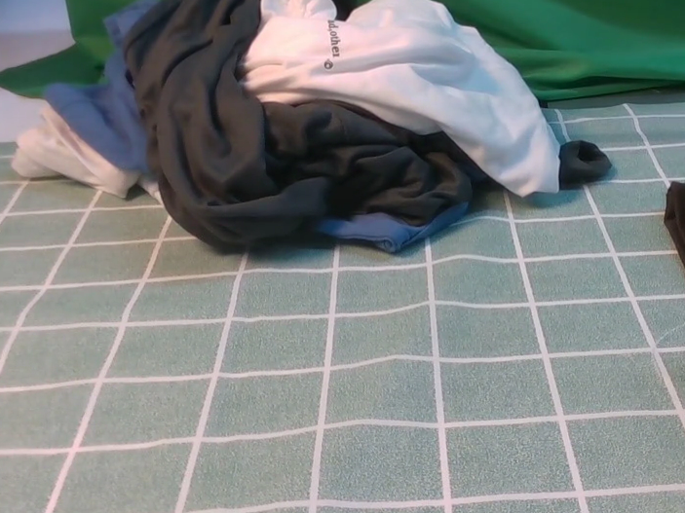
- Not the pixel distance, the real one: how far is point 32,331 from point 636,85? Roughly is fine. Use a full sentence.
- A string stretched from point 32,331 to point 636,85 would measure 42 centimeters.
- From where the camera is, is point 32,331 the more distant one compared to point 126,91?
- Nope.
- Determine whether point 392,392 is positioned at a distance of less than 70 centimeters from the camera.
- Yep.
